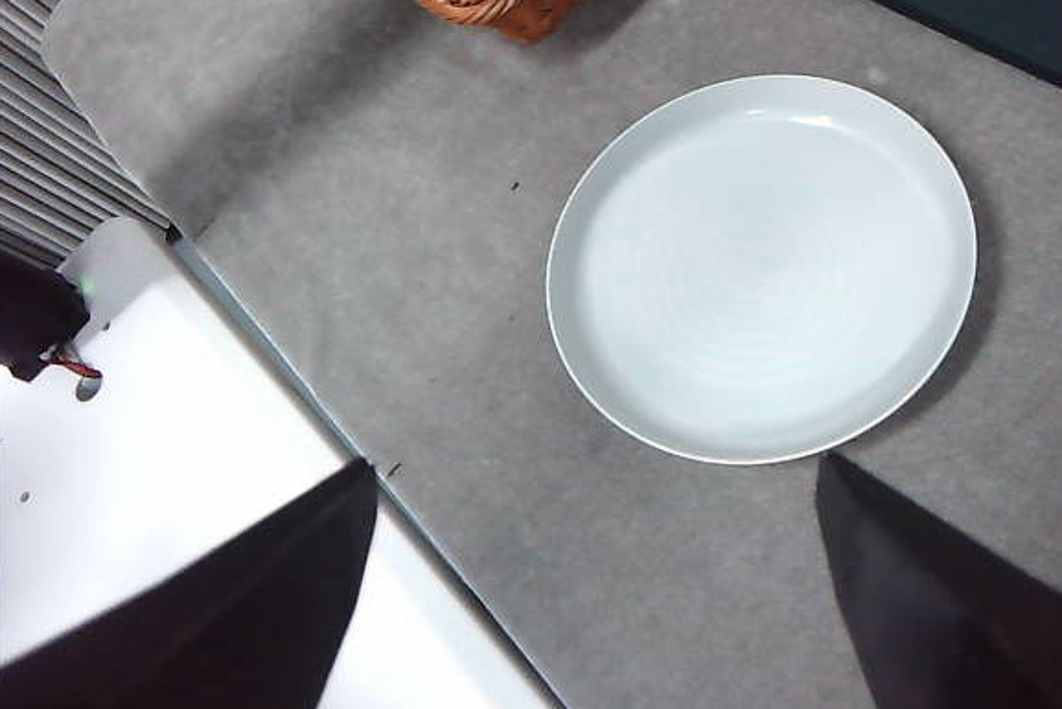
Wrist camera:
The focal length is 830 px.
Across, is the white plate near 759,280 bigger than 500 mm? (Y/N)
N

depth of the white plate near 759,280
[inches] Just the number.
14.6

